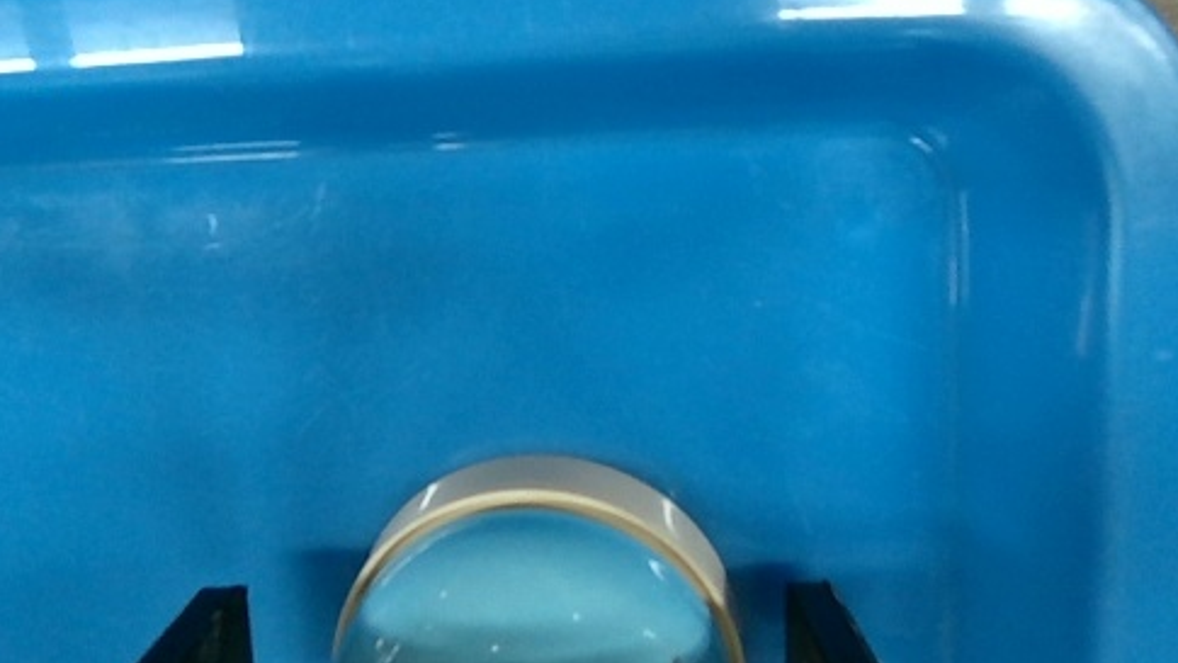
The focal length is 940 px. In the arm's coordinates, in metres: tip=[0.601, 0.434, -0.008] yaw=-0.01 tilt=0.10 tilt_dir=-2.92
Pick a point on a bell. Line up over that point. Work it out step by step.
Bell: pixel (537, 647)
Going straight down, the gripper lands at: (516, 603)
Error right in the picture ≈ 0.009 m
Error up in the picture ≈ 0.015 m, ignoring height (the point only appears below the landing spot because of the viewpoint)
Picture right, in the arm's axes = (cos(yaw), sin(yaw)) = (cos(-0.01), sin(-0.01)) = (1.000, -0.010)
Picture up, in the arm's axes = (-sin(yaw), cos(yaw)) = (0.010, 1.000)
Move = error right × picture right + error up × picture up = 0.009 × (1.000, -0.010) + 0.015 × (0.010, 1.000) = (0.009, 0.015) m
New position = tip + move = (0.601, 0.434) + (0.009, 0.015) = (0.610, 0.449) m
Distance to move = √(0.009² + 0.015²) = 0.017 m
Already lined up (within 0.02 m)? 0.017 < 0.02, so yes
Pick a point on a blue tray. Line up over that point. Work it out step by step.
Blue tray: pixel (525, 37)
Going straight down, the gripper lands at: (516, 603)
Error right in the picture ≈ 0.009 m
Error up in the picture ≈ 0.092 m
Picture right, in the arm's axes = (cos(yaw), sin(yaw)) = (cos(-0.01), sin(-0.01)) = (1.000, -0.010)
Picture up, in the arm's axes = (-sin(yaw), cos(yaw)) = (0.010, 1.000)
Move = error right × picture right + error up × picture up = 0.009 × (1.000, -0.010) + 0.092 × (0.010, 1.000) = (0.010, 0.092) m
New position = tip + move = (0.601, 0.434) + (0.010, 0.092) = (0.611, 0.526) m
Distance to move = √(0.010² + 0.092²) = 0.093 m
Already lined up (within 0.02 m)? 0.093 ≥ 0.02, so no
